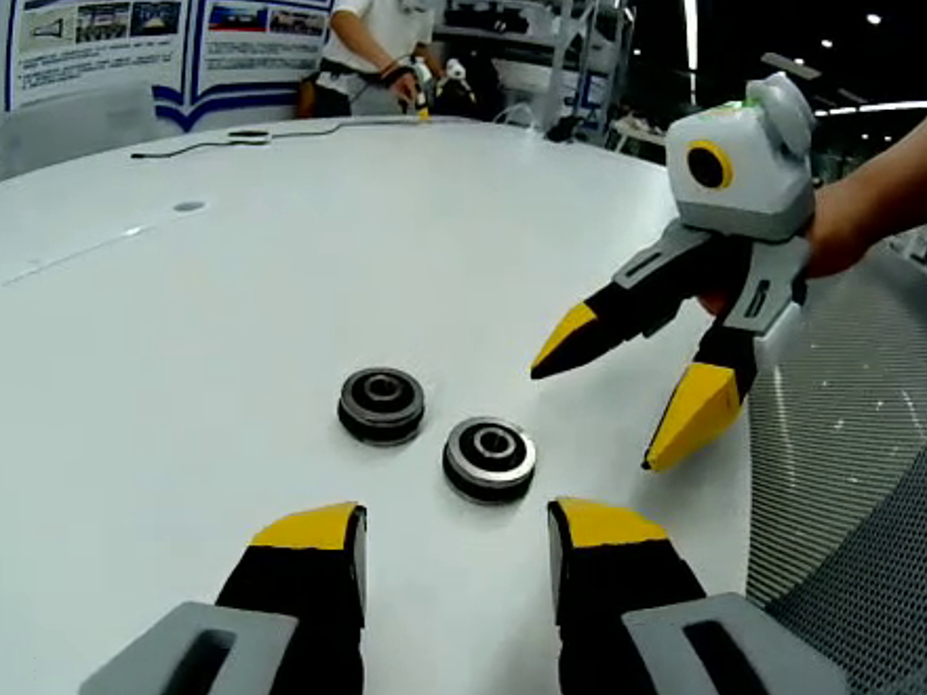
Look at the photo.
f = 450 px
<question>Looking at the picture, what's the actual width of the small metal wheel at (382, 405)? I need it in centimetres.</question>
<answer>4</answer>
